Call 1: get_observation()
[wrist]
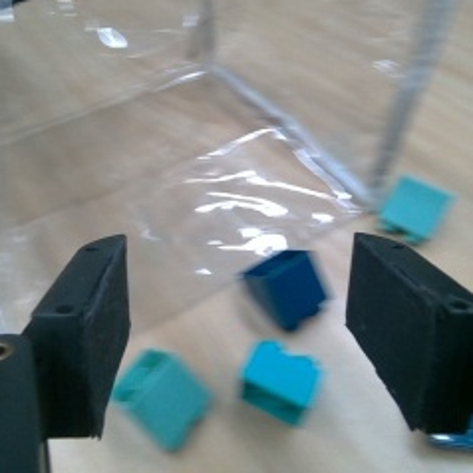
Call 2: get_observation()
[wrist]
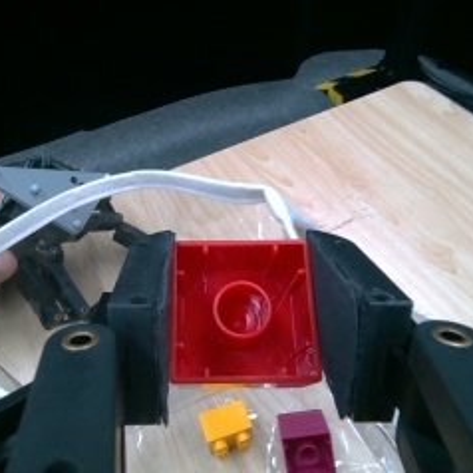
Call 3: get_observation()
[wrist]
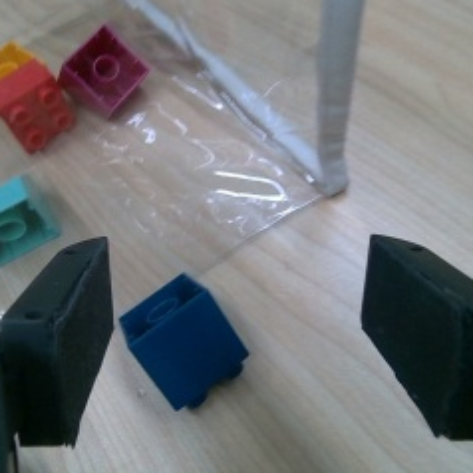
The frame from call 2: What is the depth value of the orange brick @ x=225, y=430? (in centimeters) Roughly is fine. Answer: Depth: 28 centimeters.
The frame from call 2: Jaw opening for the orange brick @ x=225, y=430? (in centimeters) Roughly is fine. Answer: About 3 centimeters.
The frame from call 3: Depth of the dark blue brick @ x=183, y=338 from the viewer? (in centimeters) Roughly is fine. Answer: The depth is 14 centimeters.
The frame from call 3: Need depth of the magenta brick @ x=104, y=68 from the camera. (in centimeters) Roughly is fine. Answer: Depth: 22 centimeters.
